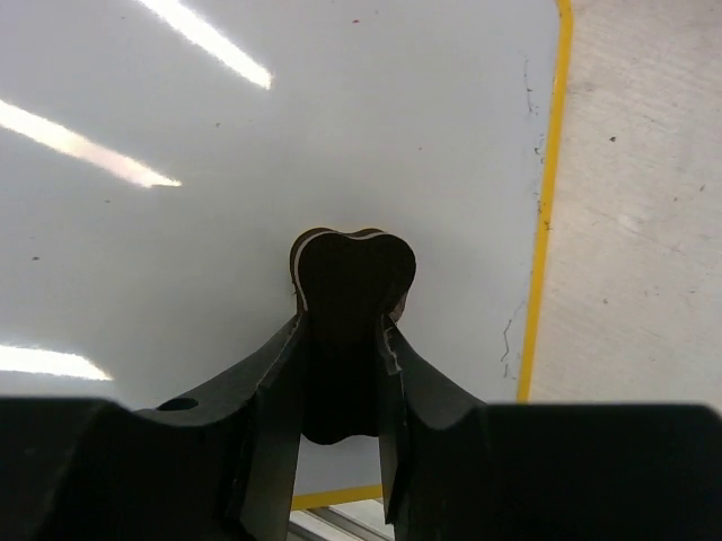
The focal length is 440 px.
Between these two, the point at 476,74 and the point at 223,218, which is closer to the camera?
the point at 476,74

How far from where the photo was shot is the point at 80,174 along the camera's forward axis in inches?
8.59

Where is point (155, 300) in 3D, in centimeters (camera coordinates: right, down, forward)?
(-10.4, 1.2, 22.1)

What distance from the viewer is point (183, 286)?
8.57 inches

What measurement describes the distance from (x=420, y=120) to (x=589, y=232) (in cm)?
8.7

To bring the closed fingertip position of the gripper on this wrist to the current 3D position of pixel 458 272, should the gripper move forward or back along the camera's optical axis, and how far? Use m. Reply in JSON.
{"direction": "forward", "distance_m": 0.048}

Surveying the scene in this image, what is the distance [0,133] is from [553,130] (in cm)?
26.7

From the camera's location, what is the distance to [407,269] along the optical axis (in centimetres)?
14.5

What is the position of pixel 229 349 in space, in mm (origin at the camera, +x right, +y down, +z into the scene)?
(-65, 36, 218)

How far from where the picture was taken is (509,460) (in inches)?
1.25

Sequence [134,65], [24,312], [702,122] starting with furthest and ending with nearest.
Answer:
[24,312] > [134,65] > [702,122]

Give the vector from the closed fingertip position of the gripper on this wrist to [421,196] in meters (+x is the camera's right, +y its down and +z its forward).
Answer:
(0.033, -0.052, 0.046)

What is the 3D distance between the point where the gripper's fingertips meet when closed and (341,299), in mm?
13

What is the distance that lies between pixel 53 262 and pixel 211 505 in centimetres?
22.2

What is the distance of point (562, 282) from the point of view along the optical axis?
0.626ft

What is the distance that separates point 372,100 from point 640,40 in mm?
110

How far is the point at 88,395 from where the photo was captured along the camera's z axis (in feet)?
0.772

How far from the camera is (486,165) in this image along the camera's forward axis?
19.0cm

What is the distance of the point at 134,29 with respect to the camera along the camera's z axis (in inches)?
8.06

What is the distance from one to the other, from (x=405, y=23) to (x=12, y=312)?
0.814ft

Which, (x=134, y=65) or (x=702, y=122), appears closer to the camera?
(x=702, y=122)

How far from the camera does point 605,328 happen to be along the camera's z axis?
191 mm

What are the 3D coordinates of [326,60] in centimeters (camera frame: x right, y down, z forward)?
(-1.5, -9.6, 19.4)

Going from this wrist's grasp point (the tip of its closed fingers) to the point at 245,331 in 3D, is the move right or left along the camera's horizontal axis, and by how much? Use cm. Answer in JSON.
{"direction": "left", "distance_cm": 5.0}

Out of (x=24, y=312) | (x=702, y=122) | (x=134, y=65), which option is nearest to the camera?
(x=702, y=122)

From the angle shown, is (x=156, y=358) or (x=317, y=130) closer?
(x=317, y=130)

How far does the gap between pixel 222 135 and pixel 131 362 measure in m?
0.125
